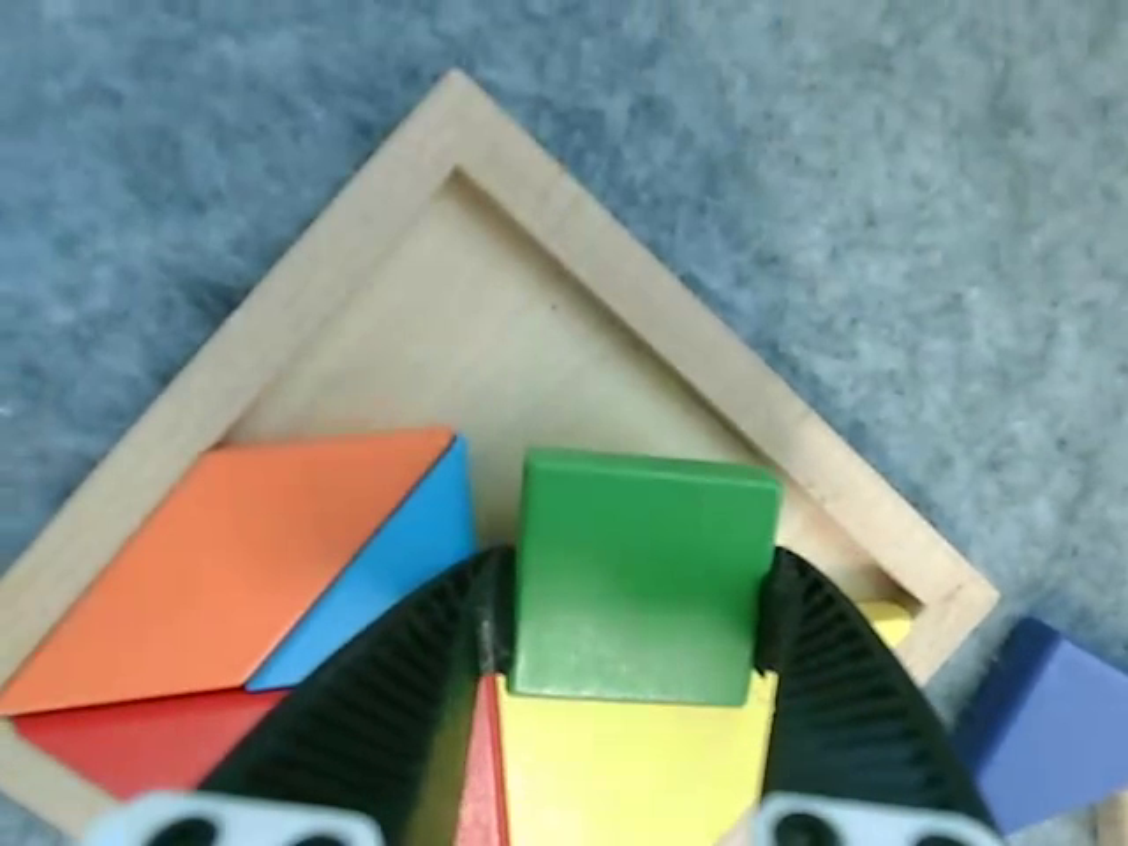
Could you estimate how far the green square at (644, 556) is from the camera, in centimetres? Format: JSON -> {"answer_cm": 10.8}
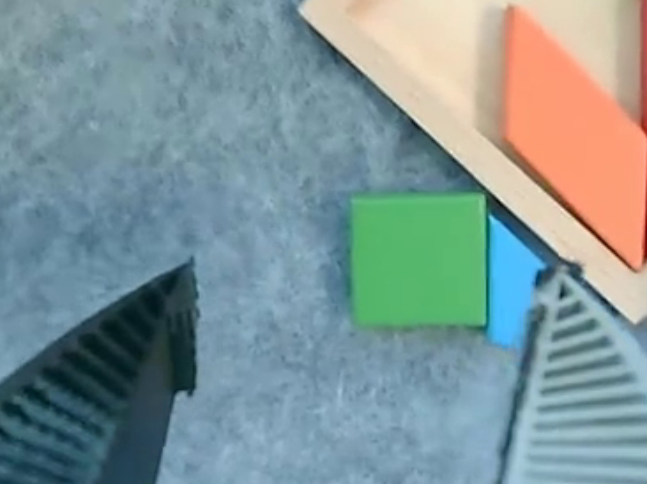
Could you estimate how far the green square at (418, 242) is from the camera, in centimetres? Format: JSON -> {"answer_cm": 21.2}
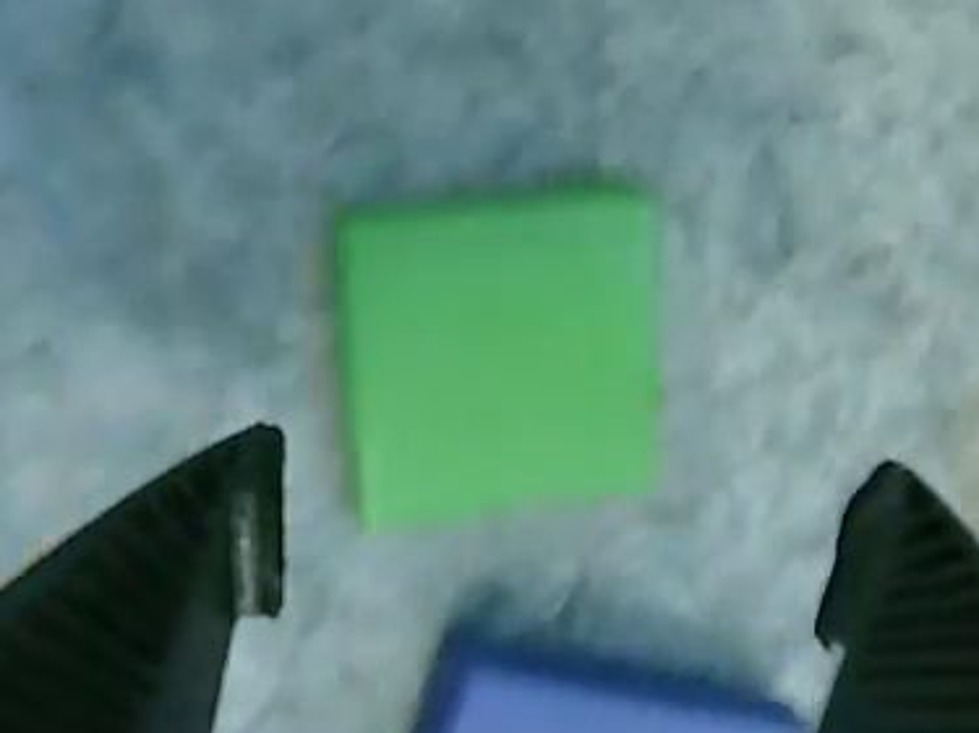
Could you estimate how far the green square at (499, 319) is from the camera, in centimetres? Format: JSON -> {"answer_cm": 12.9}
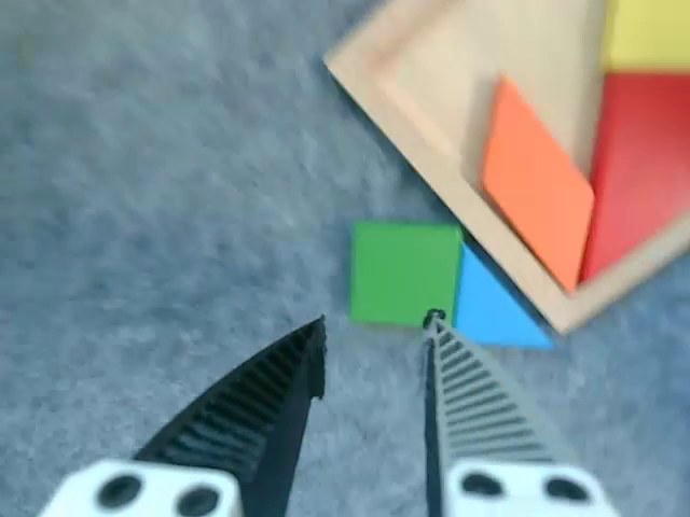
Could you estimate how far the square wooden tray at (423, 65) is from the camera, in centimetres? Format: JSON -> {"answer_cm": 16.0}
